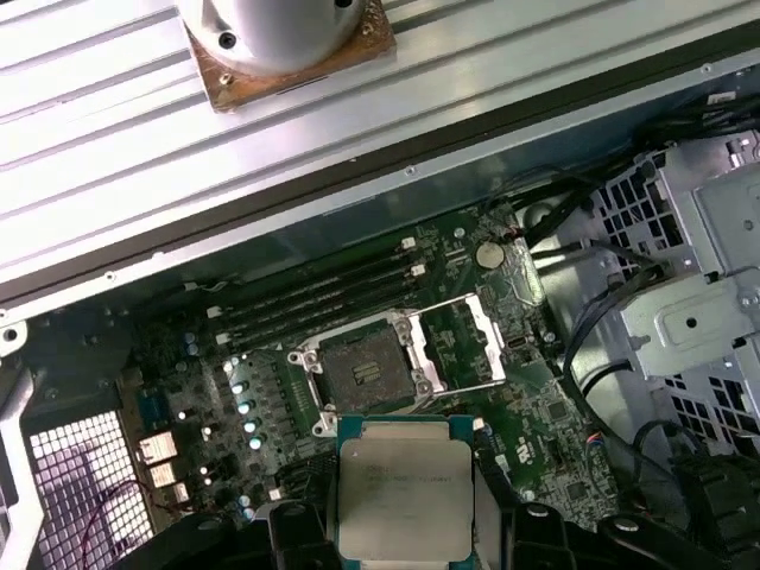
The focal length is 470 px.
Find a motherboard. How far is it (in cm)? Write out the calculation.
Position in the image: (425, 317)
Edge pixels: (150, 472), (554, 360)
Apparent size = sqrt((554 - 150)^2 + (472 - 360)^2) = 419 px
Actual size ≈ 29.2 cm
Depth = focal length * actual size / apparent size = 470 * 29.2 / 419 = 32.8 cm
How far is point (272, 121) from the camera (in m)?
0.379
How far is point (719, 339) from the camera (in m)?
0.262
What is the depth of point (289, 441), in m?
0.335
